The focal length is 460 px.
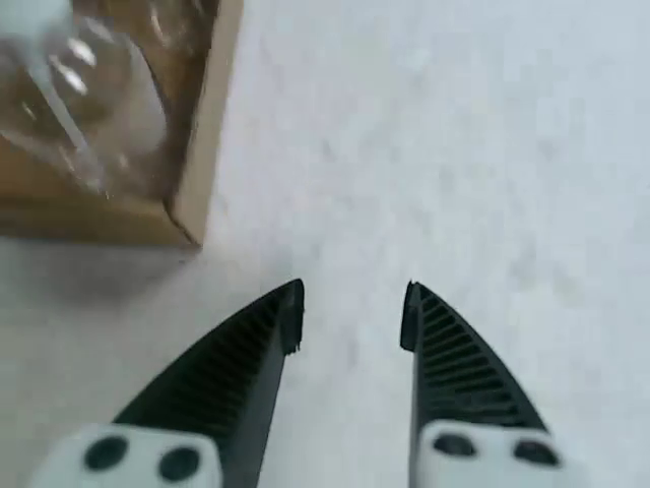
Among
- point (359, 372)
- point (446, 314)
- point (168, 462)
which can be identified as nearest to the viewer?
point (168, 462)

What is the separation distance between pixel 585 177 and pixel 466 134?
0.191ft

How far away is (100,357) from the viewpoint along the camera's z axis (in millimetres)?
184

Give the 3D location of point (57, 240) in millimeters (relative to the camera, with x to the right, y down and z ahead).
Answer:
(-111, 2, 196)

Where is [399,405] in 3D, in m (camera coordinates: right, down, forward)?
(0.032, 0.067, 0.184)

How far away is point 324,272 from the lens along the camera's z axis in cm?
19.7

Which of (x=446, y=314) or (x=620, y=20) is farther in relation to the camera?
(x=620, y=20)

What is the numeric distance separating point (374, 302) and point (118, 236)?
0.106 meters

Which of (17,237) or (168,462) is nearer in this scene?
(168,462)

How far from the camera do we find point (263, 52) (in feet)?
0.746

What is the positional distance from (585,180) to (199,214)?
17.5 cm

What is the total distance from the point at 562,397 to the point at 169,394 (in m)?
0.164

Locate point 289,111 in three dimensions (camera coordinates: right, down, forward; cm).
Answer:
(-1.4, -5.9, 21.8)

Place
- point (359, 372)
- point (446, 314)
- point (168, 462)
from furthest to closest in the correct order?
point (359, 372), point (446, 314), point (168, 462)

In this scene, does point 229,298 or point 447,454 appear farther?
point 229,298

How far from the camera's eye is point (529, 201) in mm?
210

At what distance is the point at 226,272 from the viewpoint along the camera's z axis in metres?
0.195

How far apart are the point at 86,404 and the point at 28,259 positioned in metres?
0.065

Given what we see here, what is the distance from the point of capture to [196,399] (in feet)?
0.293

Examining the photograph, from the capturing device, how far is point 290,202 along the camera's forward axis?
20.5cm

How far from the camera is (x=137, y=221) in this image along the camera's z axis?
0.157 metres

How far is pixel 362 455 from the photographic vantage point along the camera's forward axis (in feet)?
0.584
